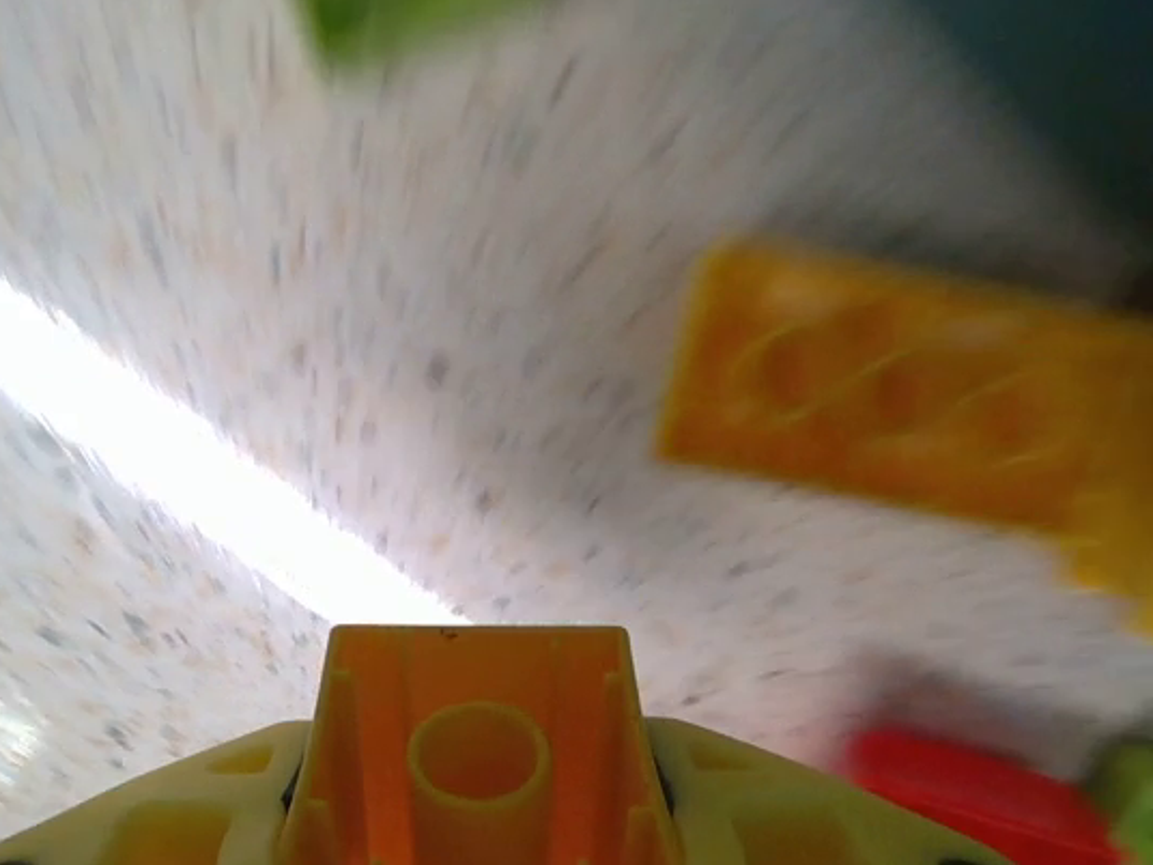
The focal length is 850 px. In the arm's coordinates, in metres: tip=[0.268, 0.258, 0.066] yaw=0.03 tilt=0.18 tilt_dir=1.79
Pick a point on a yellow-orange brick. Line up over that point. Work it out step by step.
Yellow-orange brick: at (478, 784)
Where the gripper would land: (491, 561)
Error right in the image ~ -0.001 m
Error up in the image ~ 0.007 m (as if seen from straight overhead; perspective puts the point's pixel below the landing spot)
Image right, in the arm's axes = (cos(yaw), sin(yaw)) = (cos(0.03), sin(0.03)) = (1.000, 0.030)
Image up, in the arm's axes = (-sin(yaw), cos(yaw)) = (-0.030, 1.000)
Move = error right * image right + error up * image up = -0.001 * (1.000, 0.030) + 0.007 * (-0.030, 1.000) = (-0.001, 0.007) m
Target = tip + move = (0.268, 0.258) + (-0.001, 0.007) = (0.267, 0.265) m
Length of the move = sqrt((-0.001)**2 + 0.007**2) = 0.007 m
Lined up to begin with (within 0.02 m)? 0.007 < 0.02, so yes
